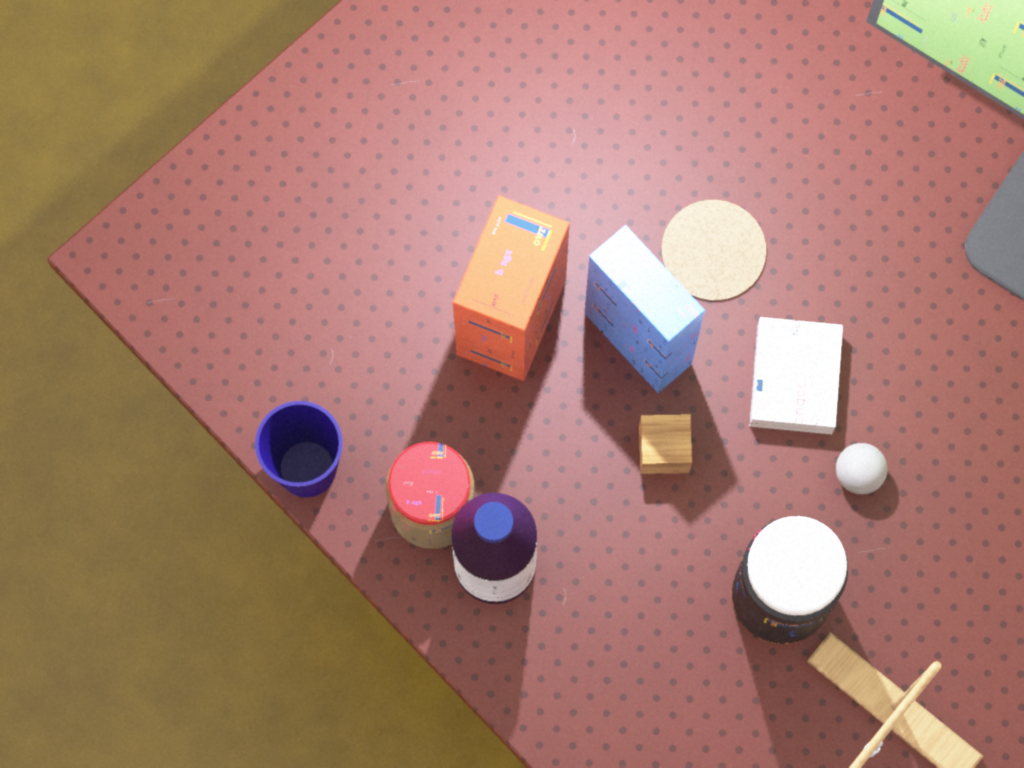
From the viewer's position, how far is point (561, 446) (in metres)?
2.39

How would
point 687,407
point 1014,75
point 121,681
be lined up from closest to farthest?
point 1014,75
point 687,407
point 121,681

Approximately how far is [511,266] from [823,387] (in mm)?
303

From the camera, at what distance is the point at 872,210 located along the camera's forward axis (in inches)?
95.95

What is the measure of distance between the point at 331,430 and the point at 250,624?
848 millimetres

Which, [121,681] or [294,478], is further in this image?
[121,681]

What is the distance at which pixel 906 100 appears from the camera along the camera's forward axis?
2.46 meters

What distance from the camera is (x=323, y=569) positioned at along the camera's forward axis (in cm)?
313.6

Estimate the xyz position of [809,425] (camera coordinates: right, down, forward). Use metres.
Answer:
(0.250, 0.035, 2.365)

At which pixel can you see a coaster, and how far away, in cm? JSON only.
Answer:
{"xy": [714, 250], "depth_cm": 242.4}

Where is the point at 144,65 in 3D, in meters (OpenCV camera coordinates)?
(-0.428, -0.371, 3.282)

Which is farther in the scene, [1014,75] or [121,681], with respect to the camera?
[121,681]

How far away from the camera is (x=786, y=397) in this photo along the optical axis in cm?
236.7

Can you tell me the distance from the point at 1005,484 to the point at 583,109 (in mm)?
488

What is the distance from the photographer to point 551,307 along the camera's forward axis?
7.834 feet

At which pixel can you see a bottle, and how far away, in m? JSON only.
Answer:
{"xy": [494, 548], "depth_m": 2.204}

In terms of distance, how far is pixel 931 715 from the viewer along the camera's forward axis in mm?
2319

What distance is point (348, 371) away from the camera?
2403 mm

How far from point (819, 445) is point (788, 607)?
22.2 cm
